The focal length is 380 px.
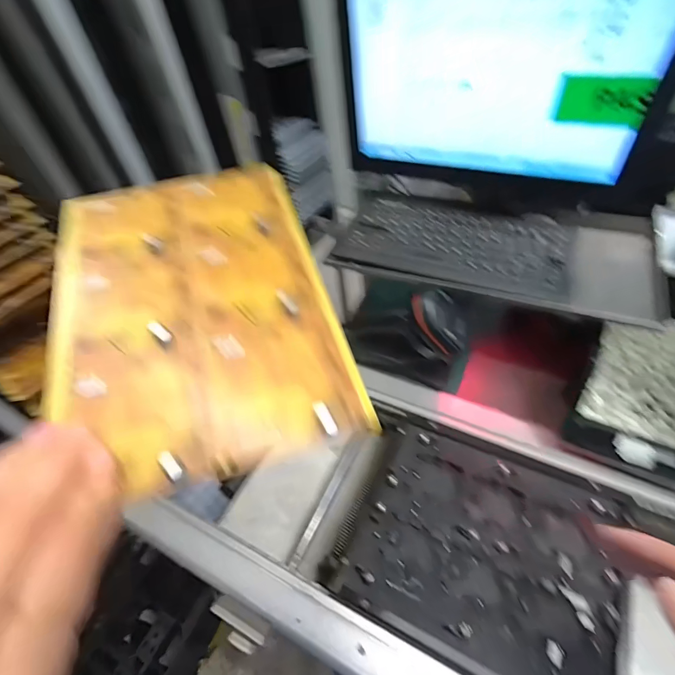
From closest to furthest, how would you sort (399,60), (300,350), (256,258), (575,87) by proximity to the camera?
(300,350) < (256,258) < (575,87) < (399,60)

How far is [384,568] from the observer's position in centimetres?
41.3

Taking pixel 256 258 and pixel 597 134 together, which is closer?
pixel 256 258

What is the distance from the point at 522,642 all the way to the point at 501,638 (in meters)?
0.018

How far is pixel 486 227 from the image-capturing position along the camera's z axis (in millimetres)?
521

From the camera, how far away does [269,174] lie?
0.282m

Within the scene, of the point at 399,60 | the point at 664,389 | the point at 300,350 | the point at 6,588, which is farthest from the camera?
the point at 664,389

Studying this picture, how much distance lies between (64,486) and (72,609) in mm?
41

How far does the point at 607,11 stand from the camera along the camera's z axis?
13.31 inches

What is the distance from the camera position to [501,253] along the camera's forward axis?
0.489m

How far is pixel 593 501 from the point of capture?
0.427m

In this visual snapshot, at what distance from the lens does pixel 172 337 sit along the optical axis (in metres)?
0.200

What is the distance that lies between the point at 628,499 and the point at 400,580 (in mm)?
270

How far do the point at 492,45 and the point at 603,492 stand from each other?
1.624ft

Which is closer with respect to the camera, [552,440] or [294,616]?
[294,616]

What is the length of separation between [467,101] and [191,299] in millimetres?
404

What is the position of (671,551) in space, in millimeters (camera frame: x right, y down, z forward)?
(225, 144, 258)

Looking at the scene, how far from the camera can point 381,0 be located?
404 millimetres

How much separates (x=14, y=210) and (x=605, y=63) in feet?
1.917

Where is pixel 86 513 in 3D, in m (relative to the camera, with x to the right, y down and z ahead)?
(-0.093, 0.065, 0.141)

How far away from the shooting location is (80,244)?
0.233 metres

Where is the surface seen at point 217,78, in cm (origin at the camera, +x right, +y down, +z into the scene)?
(-19.4, -41.9, 62.1)

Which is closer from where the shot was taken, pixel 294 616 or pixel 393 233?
pixel 294 616
